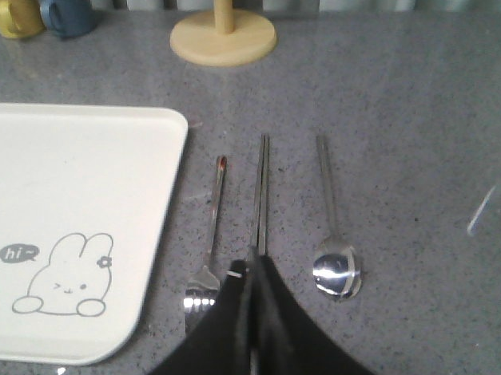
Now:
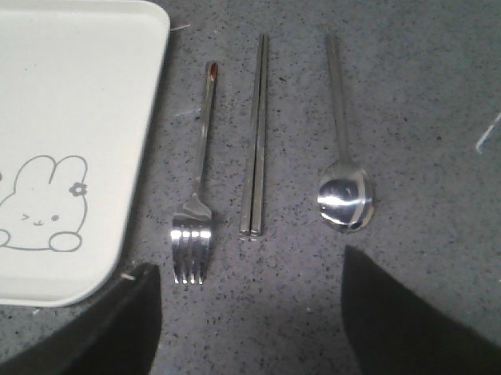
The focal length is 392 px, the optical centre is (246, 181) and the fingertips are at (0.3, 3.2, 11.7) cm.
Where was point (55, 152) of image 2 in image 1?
[86, 230]
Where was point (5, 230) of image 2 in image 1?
[39, 297]
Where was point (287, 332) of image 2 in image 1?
out of view
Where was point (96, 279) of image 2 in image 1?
[116, 341]
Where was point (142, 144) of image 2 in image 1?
[161, 223]
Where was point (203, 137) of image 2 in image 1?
[213, 217]
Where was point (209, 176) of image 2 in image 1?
[218, 251]
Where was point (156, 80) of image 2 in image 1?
[175, 171]
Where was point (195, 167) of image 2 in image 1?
[206, 243]
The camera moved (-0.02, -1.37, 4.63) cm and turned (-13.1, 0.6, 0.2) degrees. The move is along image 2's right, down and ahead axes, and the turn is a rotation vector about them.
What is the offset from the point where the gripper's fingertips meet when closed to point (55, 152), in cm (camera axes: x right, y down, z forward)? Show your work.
Match in image 1: (86, 230)
Lens distortion: small
With the camera's turn undone = (86, 230) rotated by (13.1, -0.6, -0.2) degrees = (82, 141)
Parallax in x = 82 - 55 = 27 px
Pixels from centre = 82 - 246 = -164 px
Depth = (focal length × move right - pixels from centre × move ahead) / parallax = (392 × (-0.02) - (-164) × 4.63) / 27 = (-7.84 - (-759.32)) / 27 = 751.48 / 27 = 27.8 cm
Right of the camera ≈ -13.4 cm
Down from the camera ≈ -2.0 cm
From the fingertips = (right, down, depth) - fingertips = (-13.4, -2.0, 27.8) - (0.3, 3.2, 11.7) = (-13.7, -5.2, 16.1) cm
Between the fingers? no
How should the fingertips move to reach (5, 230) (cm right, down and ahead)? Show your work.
Match in image 1: (39, 297)
Lens distortion: small
With the camera's turn undone = (39, 297) rotated by (13.1, -0.6, -0.2) degrees = (42, 205)
Parallax in x = 42 - 5 = 37 px
Pixels from centre = 42 - 246 = -204 px
Depth = (focal length × move right - pixels from centre × move ahead) / parallax = (392 × (-0.02) - (-204) × 4.63) / 37 = (-7.84 - (-944.52)) / 37 = 936.68 / 37 = 25.3 cm
Right of the camera ≈ -15.3 cm
Down from the camera ≈ 3.1 cm
From the fingertips = (right, down, depth) - fingertips = (-15.3, 3.1, 25.3) - (0.3, 3.2, 11.7) = (-15.6, -0.1, 13.6) cm
Between the fingers? no
